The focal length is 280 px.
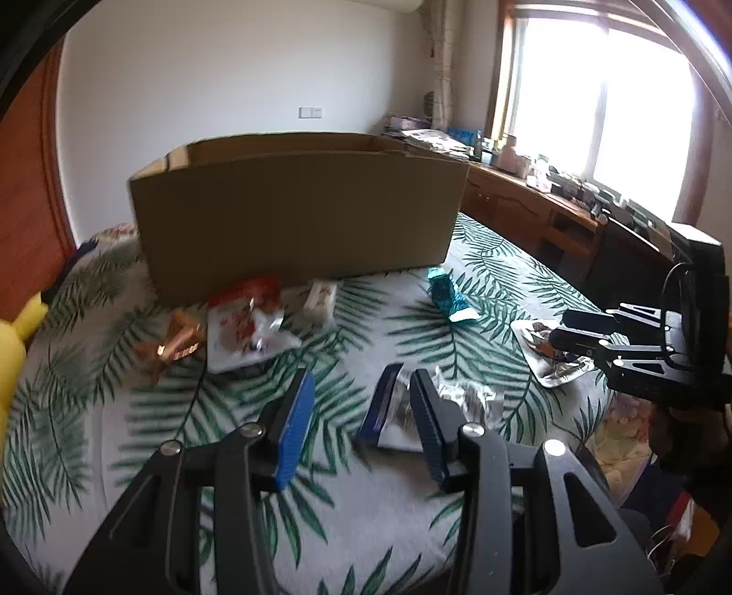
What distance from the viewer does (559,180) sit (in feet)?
3.884

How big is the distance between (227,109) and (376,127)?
1.182m

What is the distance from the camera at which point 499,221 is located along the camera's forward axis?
131.0 centimetres

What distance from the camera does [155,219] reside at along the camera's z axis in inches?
6.28

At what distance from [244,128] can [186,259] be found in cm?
191.5

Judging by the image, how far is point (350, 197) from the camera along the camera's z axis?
21.9cm

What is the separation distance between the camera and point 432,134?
1673mm

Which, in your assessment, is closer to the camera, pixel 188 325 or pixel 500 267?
pixel 188 325

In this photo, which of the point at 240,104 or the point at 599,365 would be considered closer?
the point at 599,365

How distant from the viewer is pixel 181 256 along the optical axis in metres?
0.188

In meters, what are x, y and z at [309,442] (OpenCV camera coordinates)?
(-0.031, 0.078, 0.142)

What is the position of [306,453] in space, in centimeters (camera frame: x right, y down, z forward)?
(-3.2, 8.2, 13.6)

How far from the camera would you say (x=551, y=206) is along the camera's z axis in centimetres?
100.9

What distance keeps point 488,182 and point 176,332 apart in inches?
60.23

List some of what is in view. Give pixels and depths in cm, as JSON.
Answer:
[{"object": "crumpled silver wrapper", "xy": [403, 412], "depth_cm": 16.2}]

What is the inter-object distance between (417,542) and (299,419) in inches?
3.49

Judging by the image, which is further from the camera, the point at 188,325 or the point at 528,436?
the point at 188,325

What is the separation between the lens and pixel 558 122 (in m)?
1.151
